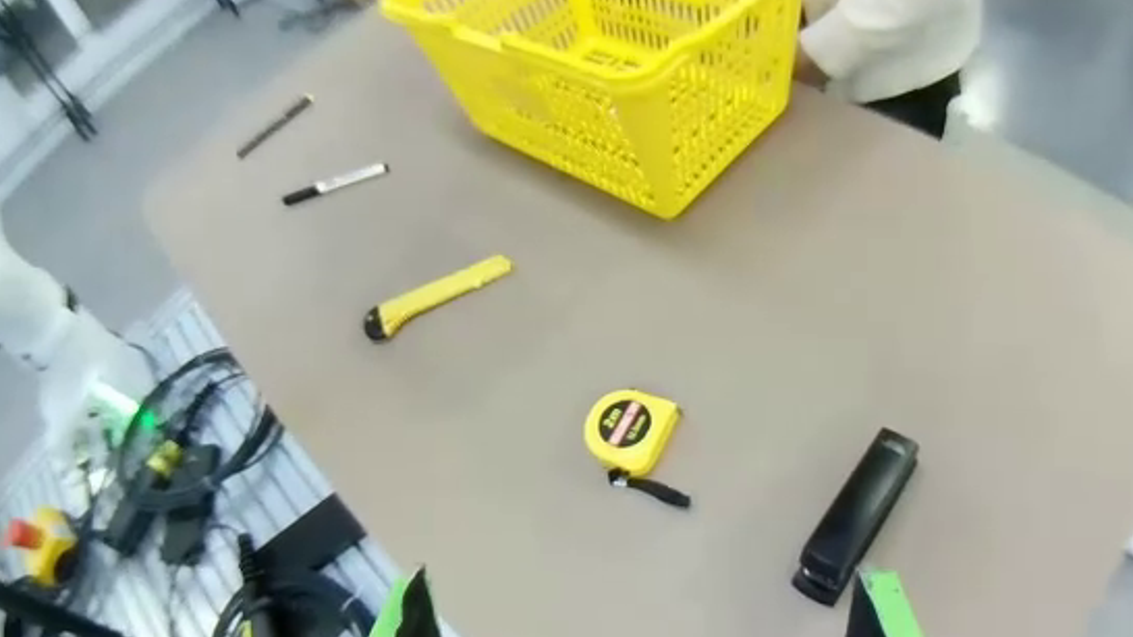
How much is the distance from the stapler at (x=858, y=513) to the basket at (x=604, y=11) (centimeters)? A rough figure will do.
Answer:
Straight line: 62 centimeters.
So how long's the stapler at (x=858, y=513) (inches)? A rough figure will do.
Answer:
Roughly 5 inches.
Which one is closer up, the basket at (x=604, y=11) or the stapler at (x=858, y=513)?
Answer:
It looks like the stapler is nearer.
